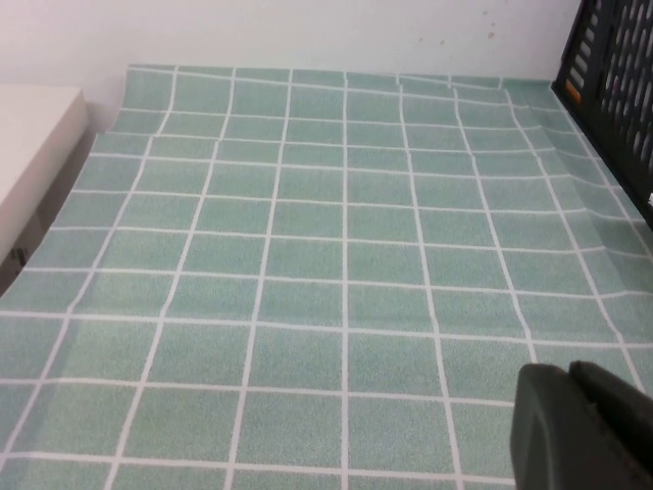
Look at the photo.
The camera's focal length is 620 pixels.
Question: the depth at the spot at pixel (x=584, y=234) (millimetres)? Answer in JSON.
Answer: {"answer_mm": 434}

Question: the depth at the spot at pixel (x=567, y=344) (millimetres)? Answer in JSON.
Answer: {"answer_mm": 355}

Question: the depth at the spot at pixel (x=179, y=174) (millimetres)? Answer in JSON.
Answer: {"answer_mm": 464}

Question: the depth at the spot at pixel (x=489, y=109) (millimetres)? Answer in JSON.
Answer: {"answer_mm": 564}

Question: the depth at the spot at pixel (x=571, y=325) (millimetres)? Answer in JSON.
Answer: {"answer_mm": 366}

